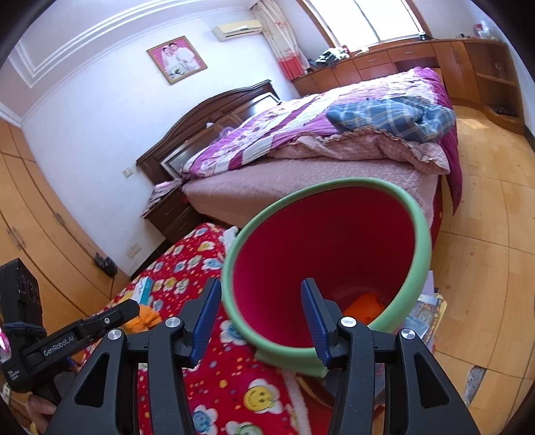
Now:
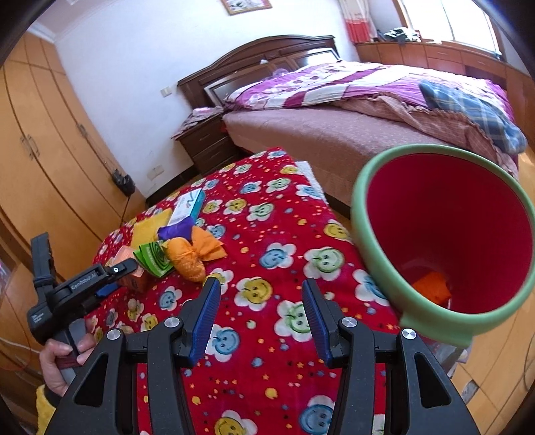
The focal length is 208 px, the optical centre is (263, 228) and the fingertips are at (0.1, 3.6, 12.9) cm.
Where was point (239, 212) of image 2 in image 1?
[171, 288]
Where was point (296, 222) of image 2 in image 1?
[197, 292]
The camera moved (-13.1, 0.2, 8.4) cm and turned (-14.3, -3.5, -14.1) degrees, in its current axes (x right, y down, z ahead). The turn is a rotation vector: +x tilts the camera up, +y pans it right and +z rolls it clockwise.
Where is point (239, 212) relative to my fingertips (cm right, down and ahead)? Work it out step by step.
In image 1: (171, 288)
Lens distortion: too large to triangulate
Depth ≈ 30.0 cm
Right of the camera = (x - centre x) · depth / focal length = (239 - 263) · 30.0 / 208 = -3.5 cm
Down from the camera = (y - centre y) · depth / focal length = (212 - 228) · 30.0 / 208 = -2.3 cm
From the fingertips = (right, down, depth) - fingertips = (-3.5, -2.3, 30.0) - (0.1, 3.6, 12.9) = (-3.6, -5.9, 17.1) cm
Between the fingers? no
